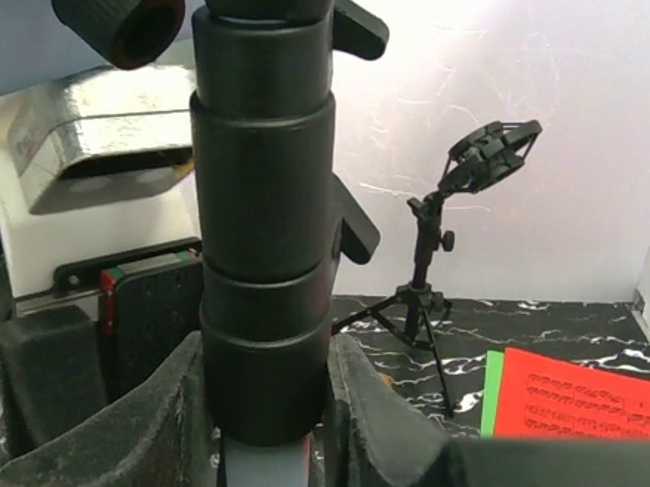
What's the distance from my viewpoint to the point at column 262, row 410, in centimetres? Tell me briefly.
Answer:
From the viewpoint of this photo, the point at column 262, row 410 is 11.7 centimetres away.
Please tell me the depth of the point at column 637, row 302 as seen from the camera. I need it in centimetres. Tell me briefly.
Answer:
Along the camera's viewing axis, the point at column 637, row 302 is 82.5 centimetres out.
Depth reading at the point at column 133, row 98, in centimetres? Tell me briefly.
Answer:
In this image, the depth of the point at column 133, row 98 is roughly 15.1 centimetres.
